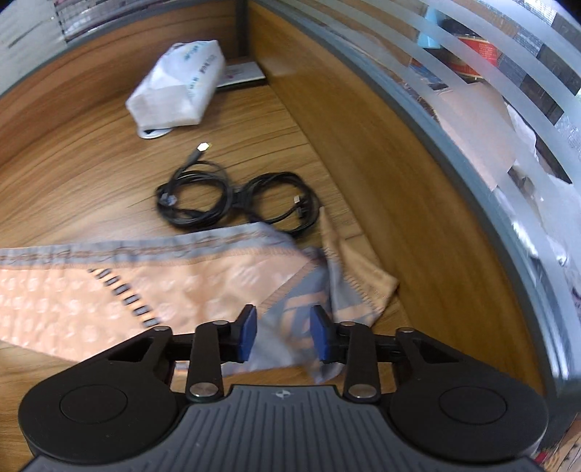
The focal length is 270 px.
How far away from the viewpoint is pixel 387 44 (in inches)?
5.32

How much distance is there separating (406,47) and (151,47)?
0.412m

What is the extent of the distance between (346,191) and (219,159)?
146 millimetres

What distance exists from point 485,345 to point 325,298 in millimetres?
123

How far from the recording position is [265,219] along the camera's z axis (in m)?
0.239

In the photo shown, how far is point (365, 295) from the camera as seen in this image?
0.721 feet

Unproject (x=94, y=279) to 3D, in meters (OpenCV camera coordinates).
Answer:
(-0.192, 0.033, 0.222)

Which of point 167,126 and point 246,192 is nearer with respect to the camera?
point 246,192

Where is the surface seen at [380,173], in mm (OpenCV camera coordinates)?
(76, -58, 199)

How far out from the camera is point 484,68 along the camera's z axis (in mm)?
84

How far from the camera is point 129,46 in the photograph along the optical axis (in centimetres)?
29.7

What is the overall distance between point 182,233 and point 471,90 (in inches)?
10.06

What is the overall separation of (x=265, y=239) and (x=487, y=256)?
6.25 inches

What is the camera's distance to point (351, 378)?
0.203 ft

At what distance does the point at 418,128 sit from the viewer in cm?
14.0

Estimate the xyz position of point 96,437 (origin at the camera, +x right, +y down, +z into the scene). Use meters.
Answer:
(-0.037, 0.038, 0.033)

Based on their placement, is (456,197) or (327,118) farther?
(327,118)

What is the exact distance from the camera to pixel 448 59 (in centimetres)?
10.1

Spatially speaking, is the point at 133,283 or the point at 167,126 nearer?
the point at 133,283

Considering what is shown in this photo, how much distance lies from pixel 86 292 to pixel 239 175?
0.204 m

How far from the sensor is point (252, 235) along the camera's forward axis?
0.709ft

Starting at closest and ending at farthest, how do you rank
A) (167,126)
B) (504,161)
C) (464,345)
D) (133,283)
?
(504,161) → (464,345) → (133,283) → (167,126)

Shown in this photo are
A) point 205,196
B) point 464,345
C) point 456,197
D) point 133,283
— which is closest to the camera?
point 456,197
